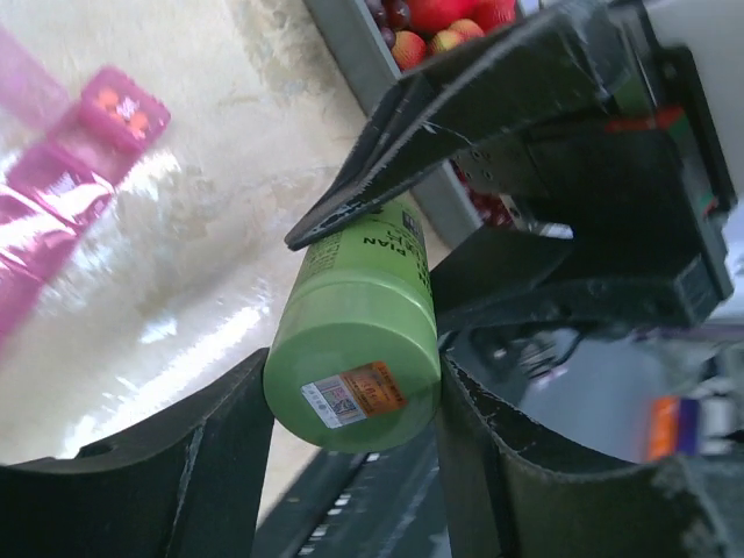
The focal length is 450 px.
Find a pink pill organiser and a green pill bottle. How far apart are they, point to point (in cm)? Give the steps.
Pink pill organiser: pixel (61, 185), depth: about 21.8 cm
Green pill bottle: pixel (352, 374), depth: about 12.0 cm
Difference across the image: about 16.4 cm
Depth difference = 21.8 - 12.0 = 9.8 cm
Total distance = sqrt(difference across the image^2 + depth difference^2) = sqrt(16.4^2 + 9.8^2) = 19.1 cm
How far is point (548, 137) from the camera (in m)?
0.142
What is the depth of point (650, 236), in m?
0.136
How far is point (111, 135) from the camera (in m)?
0.244
